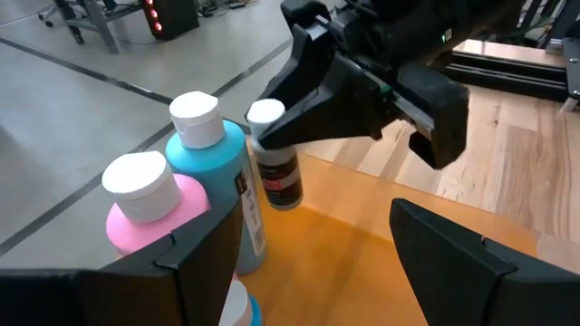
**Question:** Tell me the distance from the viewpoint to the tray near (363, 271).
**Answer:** 25.7cm

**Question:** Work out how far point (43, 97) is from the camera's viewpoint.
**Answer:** 225.8cm

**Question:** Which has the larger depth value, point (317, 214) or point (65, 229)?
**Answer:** point (65, 229)

